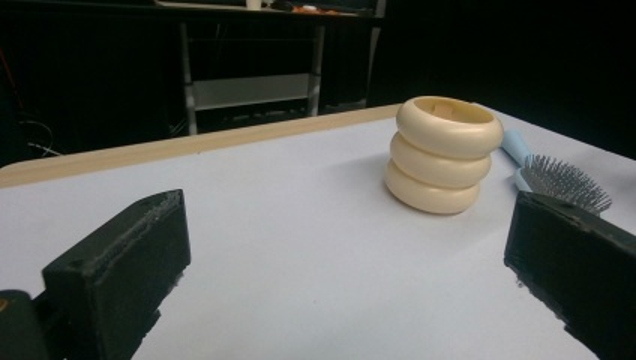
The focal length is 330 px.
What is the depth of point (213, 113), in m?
1.932
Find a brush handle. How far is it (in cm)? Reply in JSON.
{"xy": [513, 144], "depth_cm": 48.0}
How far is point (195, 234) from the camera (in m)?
0.280
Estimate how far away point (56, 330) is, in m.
0.053
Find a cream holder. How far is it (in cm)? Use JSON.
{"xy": [449, 135], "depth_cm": 29.0}
